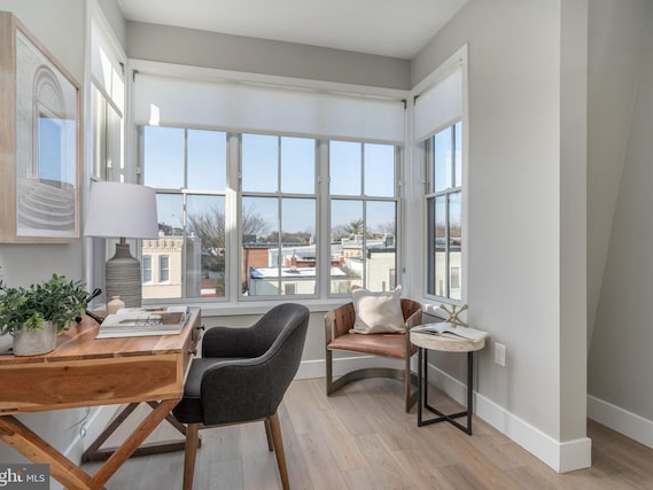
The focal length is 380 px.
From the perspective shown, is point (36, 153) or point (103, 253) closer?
point (36, 153)

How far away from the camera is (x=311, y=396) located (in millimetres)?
2956

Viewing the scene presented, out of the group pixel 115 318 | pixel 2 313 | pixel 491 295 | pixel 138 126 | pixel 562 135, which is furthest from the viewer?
pixel 138 126

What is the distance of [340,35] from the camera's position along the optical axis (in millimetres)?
3137

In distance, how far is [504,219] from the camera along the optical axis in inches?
93.0

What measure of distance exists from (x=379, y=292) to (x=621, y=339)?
1.74 m

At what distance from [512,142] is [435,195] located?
1.05 meters

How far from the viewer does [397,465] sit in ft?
6.62

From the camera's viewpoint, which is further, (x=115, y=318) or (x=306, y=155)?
(x=306, y=155)

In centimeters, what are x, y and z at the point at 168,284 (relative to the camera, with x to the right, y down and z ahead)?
(-131, 33, 319)

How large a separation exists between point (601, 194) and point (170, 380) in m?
2.65

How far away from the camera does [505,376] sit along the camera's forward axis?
7.68ft

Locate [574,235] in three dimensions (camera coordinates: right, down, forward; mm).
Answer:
(1321, -49, 1977)

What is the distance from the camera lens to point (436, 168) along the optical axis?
334 cm

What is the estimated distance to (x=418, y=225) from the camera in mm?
3509

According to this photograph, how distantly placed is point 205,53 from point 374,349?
2.71 m

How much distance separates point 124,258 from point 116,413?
1275 millimetres

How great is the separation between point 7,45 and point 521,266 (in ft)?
8.51

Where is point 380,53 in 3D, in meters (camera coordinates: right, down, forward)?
(0.50, -1.75, 3.44)

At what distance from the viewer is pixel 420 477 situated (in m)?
1.91

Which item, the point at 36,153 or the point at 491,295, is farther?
the point at 491,295

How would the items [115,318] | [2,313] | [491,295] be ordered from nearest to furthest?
[2,313], [115,318], [491,295]

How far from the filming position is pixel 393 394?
9.79ft
